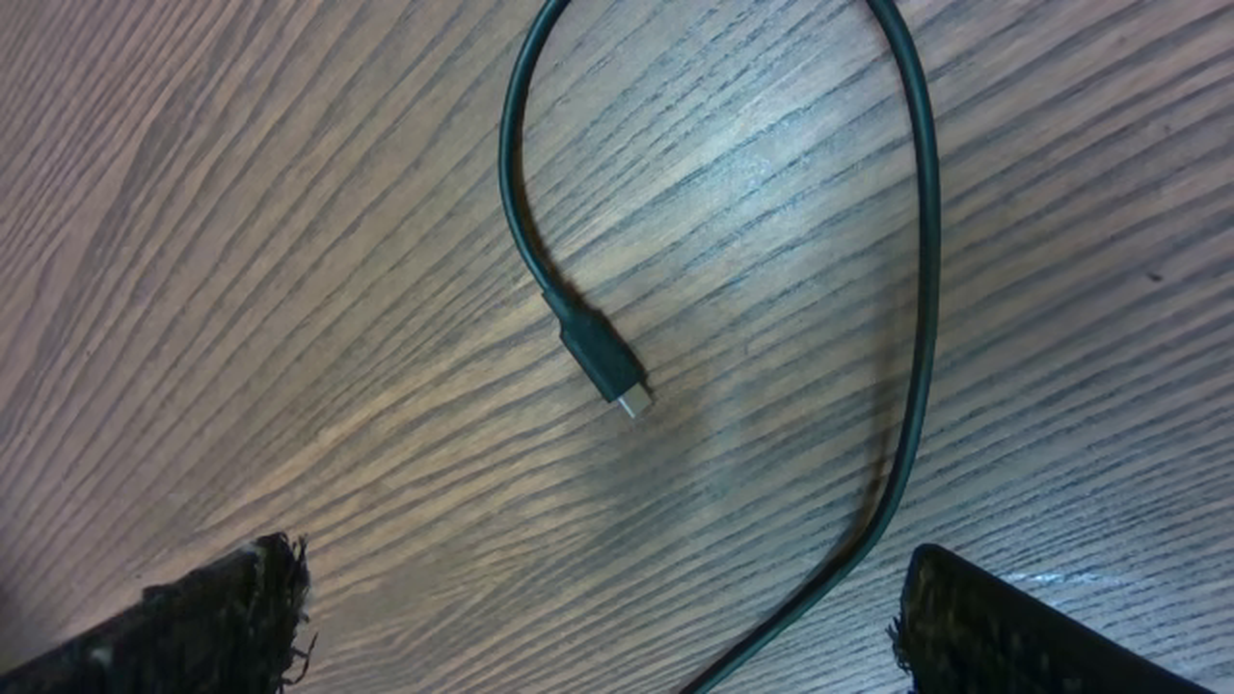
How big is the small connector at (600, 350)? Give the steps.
Actual span ≈ 3.8 cm
Edges: (561, 297), (643, 409)
Span in the image = √((643 - 561)² + (409 - 297)²) = 139 px
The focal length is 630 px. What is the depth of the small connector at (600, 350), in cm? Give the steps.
Distance from the camera = focal length · actual span / span in the image = 630 · 3.8 / 139 = 17.2 cm
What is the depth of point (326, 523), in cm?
22.3
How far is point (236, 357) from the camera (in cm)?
22.1
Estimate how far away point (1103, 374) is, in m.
0.134
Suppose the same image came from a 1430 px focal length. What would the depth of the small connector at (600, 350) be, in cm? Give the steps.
Distance from the camera = focal length · actual span / span in the image = 1430 · 3.8 / 139 = 39.1 cm
